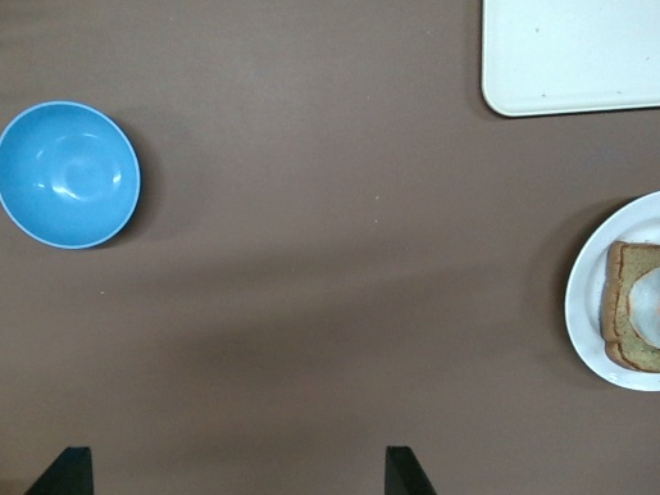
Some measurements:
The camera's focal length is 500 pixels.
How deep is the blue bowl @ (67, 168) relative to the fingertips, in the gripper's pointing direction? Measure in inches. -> 13.6 inches
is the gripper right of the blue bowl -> yes
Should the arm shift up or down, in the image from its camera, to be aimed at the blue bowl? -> up
